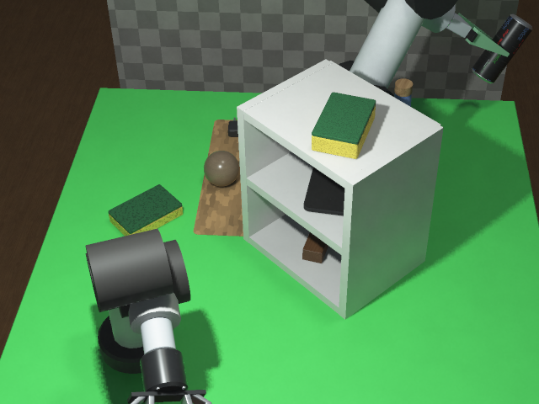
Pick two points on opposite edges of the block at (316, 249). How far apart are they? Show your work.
Real size ≈ 3.9 cm
Opposite edges: (304, 245), (325, 253)
Apparent size = √((325 − 304)² + (253 − 245)²) = 22 px
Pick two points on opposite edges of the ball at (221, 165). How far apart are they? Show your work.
Real size ≈ 6.5 cm
Opposite edges: (221, 151), (221, 186)
Apparent size = 186 − 151 = 35 px
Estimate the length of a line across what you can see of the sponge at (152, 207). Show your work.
Real size ≈ 11.8 cm
Opposite edges: (116, 227), (174, 197)
Apparent size = √((174 − 116)² + (227 − 197)²) = 65 px
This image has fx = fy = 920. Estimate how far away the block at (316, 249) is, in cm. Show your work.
Distance = focal length × real size / apparent size = 920 × 3.9 / 22 = 163.1 cm
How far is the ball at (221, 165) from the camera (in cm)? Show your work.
Distance = focal length × real size / apparent size = 920 × 6.5 / 35 = 170.9 cm
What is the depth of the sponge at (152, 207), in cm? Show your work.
Distance = focal length × real size / apparent size = 920 × 11.8 / 65 = 167.0 cm
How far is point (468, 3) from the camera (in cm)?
197.7
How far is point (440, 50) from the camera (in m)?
2.062
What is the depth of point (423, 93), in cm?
214.2
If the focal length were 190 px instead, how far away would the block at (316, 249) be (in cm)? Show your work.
Distance = focal length × real size / apparent size = 190 × 3.9 / 22 = 33.7 cm
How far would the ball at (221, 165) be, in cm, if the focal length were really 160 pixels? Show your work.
Distance = focal length × real size / apparent size = 160 × 6.5 / 35 = 29.7 cm
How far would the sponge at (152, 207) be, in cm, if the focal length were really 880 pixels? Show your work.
Distance = focal length × real size / apparent size = 880 × 11.8 / 65 = 159.8 cm
